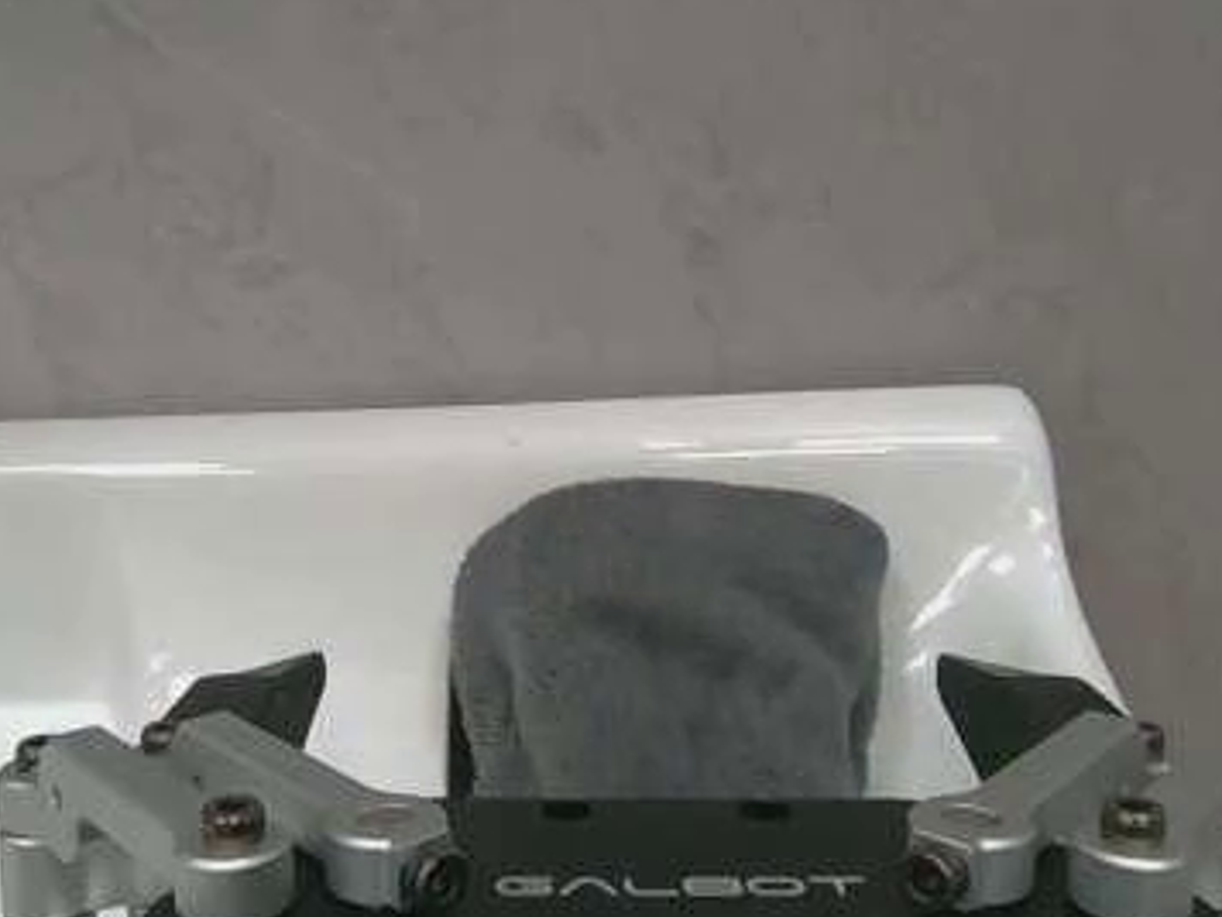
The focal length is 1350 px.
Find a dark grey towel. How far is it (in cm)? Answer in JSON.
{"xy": [664, 637], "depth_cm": 25.6}
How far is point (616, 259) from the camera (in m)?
0.312
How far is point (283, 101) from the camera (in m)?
0.291
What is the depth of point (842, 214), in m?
0.308
